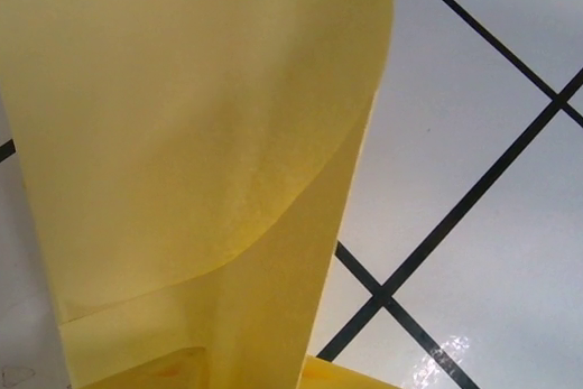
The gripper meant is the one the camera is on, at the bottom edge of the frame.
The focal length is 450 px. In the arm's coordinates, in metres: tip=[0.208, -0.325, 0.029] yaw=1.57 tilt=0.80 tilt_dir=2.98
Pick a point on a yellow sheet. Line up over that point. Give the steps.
Yellow sheet: pixel (187, 83)
Spot straight below the gripper: (237, 371)
Offset right in the picture ≈ -0.013 m
Offset up in the picture ≈ 0.079 m
Picture right, in the arm's axes = (cos(yaw), sin(yaw)) = (cos(1.57), sin(1.57)) = (0.001, 1.000)
Picture up, in the arm's axes = (-sin(yaw), cos(yaw)) = (-1.000, 0.001)
Move = offset right × picture right + offset up × picture up = -0.013 × (0.001, 1.000) + 0.079 × (-1.000, 0.001) = (-0.079, -0.013) m
Target = tip + move = (0.208, -0.325) + (-0.079, -0.013) = (0.129, -0.338) m
Length of the move = √((-0.079)² + (-0.013)²) = 0.080 m
Lined up before the move (within 0.02 m)? 0.080 ≥ 0.02, so no
